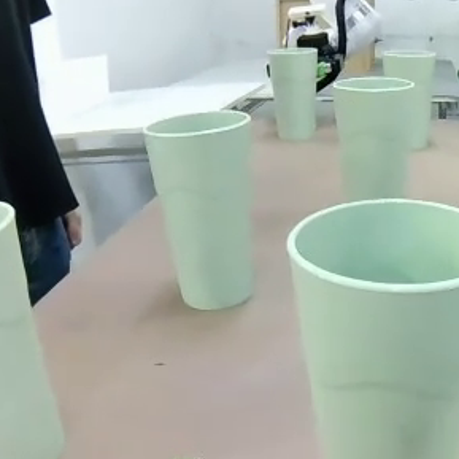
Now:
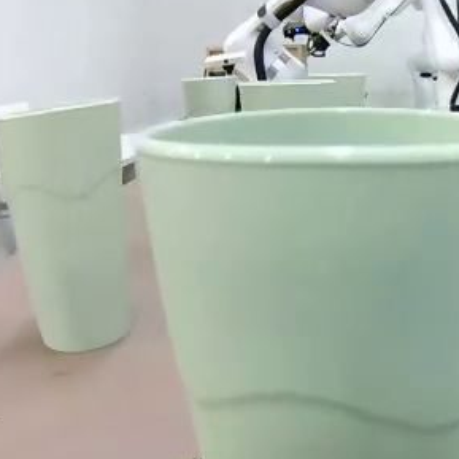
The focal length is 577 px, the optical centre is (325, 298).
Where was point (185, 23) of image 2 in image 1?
out of view
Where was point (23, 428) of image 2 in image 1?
[180, 370]
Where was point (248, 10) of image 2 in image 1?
out of view
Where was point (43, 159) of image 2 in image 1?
[192, 169]
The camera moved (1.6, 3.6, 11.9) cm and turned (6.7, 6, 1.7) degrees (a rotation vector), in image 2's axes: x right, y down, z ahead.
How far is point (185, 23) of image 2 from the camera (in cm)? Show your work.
Match in image 1: out of view, so can't triangulate
Depth ~ 334.4 cm
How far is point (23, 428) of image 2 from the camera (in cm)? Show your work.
Match in image 1: (180, 370)
Lens distortion: too large to triangulate
Depth ~ 28.1 cm
